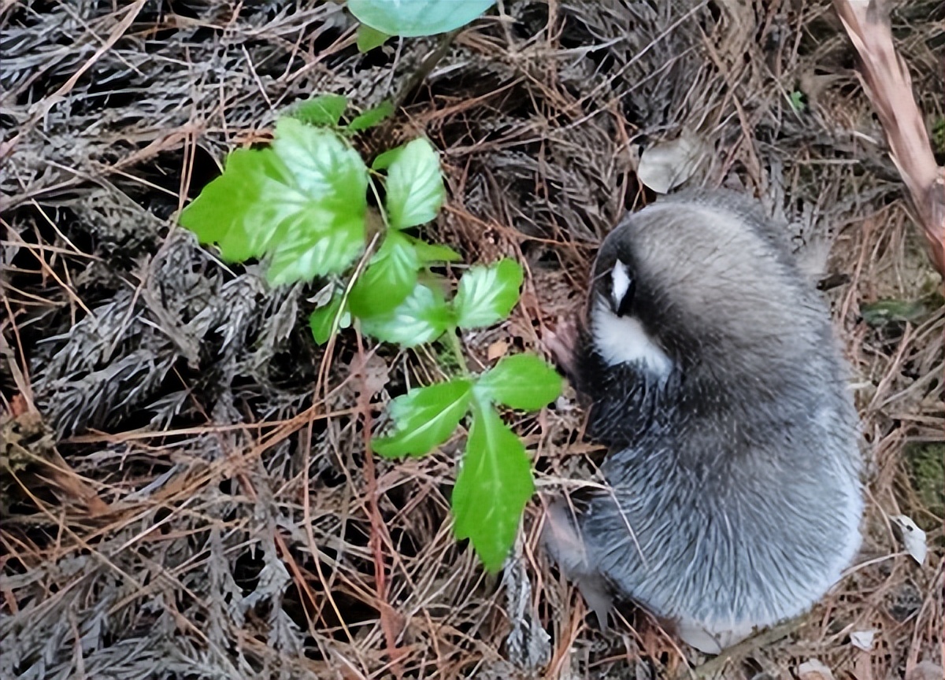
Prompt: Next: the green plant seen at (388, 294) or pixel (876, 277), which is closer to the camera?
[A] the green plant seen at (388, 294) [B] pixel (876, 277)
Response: A

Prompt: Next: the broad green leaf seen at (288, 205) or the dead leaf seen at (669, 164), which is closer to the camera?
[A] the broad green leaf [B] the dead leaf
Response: A

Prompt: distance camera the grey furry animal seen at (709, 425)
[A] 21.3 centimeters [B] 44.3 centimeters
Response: B

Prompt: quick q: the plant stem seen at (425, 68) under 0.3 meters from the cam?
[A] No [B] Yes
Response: A

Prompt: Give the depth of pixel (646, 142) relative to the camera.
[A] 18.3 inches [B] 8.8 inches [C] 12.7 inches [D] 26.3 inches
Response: A

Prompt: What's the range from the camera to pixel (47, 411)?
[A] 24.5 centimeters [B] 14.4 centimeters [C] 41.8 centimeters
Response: C

